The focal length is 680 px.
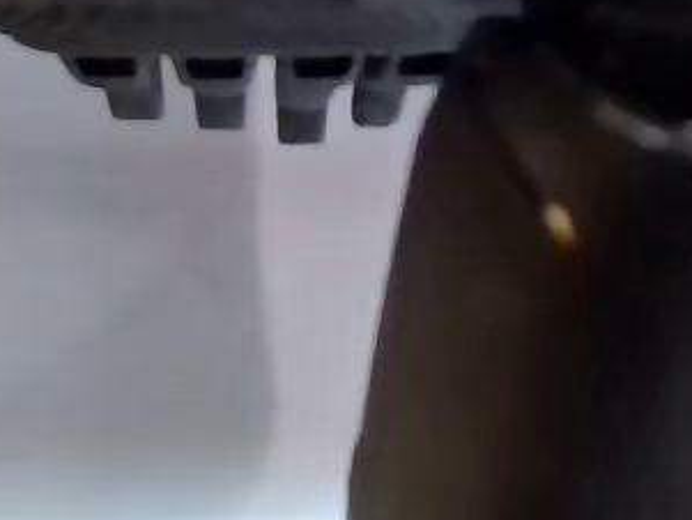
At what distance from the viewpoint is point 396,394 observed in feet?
0.192

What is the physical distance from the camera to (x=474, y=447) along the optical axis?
5.1 centimetres

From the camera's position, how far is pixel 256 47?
0.232 feet

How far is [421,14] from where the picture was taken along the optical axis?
0.060 meters

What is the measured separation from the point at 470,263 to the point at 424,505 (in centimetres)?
2.0

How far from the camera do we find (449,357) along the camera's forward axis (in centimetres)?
5.3

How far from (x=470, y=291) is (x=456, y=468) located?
0.013m

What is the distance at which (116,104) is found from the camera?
0.111m

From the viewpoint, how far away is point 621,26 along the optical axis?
0.050 meters

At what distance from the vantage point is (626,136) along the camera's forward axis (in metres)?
0.042

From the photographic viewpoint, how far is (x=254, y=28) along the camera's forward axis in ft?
0.208

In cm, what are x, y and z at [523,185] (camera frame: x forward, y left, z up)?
(4.7, -1.2, 0.5)

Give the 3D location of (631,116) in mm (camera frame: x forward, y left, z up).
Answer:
(43, -17, 9)

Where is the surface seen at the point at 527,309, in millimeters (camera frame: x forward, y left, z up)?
(47, -12, -3)
